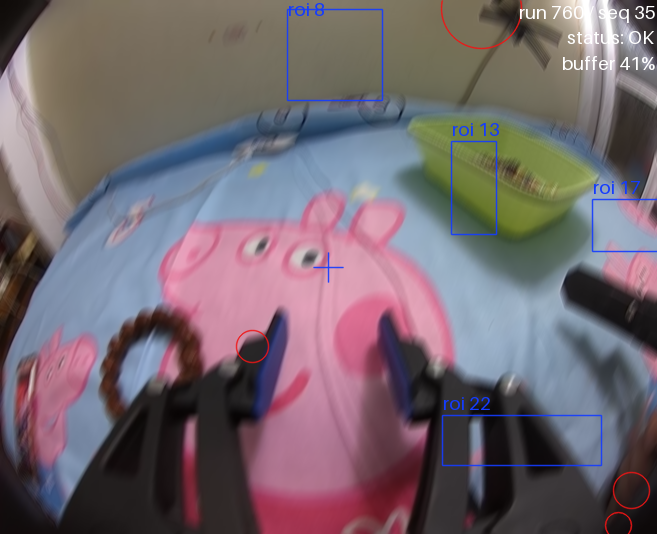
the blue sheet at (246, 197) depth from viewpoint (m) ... 0.25
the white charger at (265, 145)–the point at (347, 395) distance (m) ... 0.34
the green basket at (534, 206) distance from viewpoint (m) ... 0.13
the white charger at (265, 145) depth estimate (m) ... 0.34
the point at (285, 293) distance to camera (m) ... 0.16
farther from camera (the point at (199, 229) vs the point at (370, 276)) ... point at (199, 229)
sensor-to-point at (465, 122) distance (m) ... 0.24
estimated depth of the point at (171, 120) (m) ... 0.33
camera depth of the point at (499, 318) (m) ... 0.12
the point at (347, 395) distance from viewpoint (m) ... 0.11
